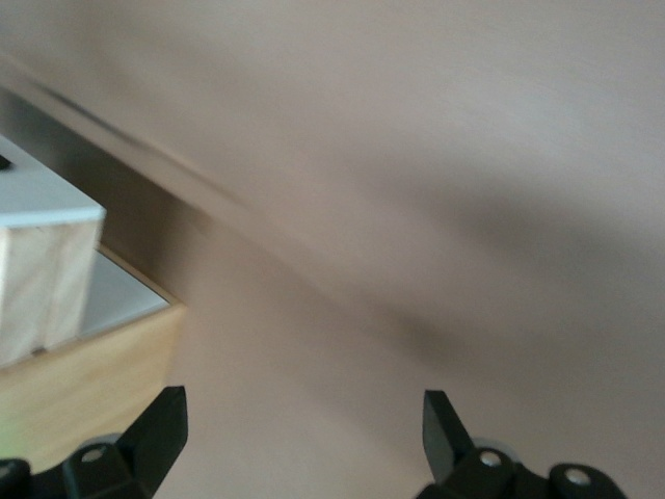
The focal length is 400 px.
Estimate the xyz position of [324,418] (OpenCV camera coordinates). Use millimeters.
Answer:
(-10, 161, 387)

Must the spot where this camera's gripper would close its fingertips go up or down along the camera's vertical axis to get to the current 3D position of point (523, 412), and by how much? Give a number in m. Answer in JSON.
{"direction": "down", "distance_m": 0.062}

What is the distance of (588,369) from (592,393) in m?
0.018

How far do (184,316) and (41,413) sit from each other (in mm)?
150

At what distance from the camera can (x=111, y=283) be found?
42.9 centimetres

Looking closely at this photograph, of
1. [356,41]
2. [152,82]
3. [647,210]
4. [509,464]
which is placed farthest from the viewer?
[152,82]

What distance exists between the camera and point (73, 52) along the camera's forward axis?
0.439 metres

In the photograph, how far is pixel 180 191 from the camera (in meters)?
0.409

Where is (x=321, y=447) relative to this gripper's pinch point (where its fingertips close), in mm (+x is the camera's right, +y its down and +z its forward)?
(-3, 134, 232)

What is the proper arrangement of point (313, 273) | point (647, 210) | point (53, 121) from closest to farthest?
point (647, 210)
point (313, 273)
point (53, 121)

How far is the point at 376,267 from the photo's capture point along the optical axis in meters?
0.331

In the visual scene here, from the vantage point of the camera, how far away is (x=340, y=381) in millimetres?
369

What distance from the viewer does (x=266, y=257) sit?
1.239ft

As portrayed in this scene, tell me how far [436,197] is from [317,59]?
144mm

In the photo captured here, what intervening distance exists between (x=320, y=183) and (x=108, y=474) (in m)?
0.268

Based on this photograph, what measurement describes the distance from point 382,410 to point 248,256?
188mm

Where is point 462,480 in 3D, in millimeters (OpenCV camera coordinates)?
(31, 55, 96)

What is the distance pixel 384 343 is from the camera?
13.44 inches

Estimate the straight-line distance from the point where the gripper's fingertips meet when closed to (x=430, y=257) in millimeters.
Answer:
177

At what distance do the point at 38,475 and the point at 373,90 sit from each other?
0.944 ft

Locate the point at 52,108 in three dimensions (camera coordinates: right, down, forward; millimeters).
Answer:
(-336, -169, 473)

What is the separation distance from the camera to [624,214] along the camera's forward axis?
24.9 centimetres

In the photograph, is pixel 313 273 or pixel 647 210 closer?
pixel 647 210

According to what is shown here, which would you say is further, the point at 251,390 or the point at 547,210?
the point at 251,390

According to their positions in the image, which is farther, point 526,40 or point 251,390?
point 251,390

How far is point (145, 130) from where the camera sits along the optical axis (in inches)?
16.28

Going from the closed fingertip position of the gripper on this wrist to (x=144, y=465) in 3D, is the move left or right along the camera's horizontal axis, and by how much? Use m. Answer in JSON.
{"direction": "left", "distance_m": 0.045}
